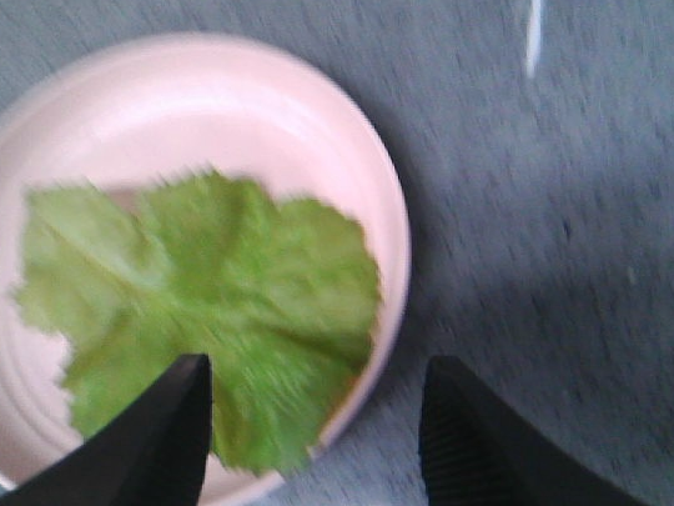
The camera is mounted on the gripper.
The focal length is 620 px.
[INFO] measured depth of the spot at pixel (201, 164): 27 cm
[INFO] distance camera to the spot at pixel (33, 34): 31 cm
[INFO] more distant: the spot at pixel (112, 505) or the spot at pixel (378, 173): The spot at pixel (378, 173)
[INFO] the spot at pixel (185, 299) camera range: 24 cm
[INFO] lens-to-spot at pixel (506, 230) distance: 24 cm
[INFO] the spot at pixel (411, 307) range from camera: 24 cm
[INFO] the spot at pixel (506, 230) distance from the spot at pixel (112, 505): 20 cm
